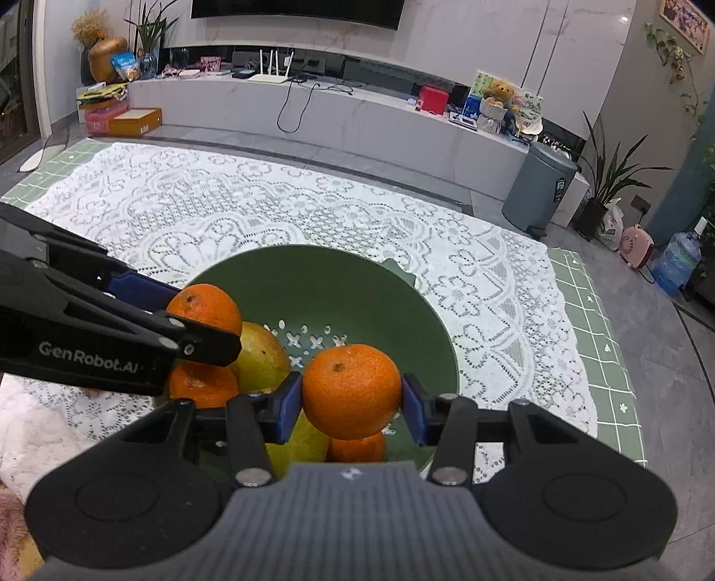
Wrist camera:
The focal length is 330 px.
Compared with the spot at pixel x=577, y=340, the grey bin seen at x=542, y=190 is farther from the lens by 3.0 ft.
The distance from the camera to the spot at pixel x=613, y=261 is 5.0 ft.
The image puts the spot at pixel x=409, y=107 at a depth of 4.8 ft.
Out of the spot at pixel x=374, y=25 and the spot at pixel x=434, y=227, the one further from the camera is the spot at pixel x=374, y=25.
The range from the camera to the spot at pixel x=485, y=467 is 0.8 ft.
